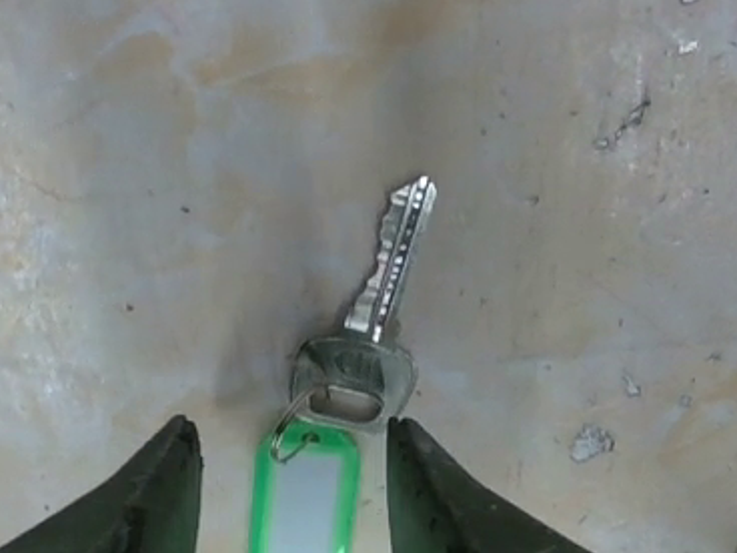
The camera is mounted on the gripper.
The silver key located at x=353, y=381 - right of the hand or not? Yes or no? yes
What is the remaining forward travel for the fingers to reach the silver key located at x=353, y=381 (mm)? 12
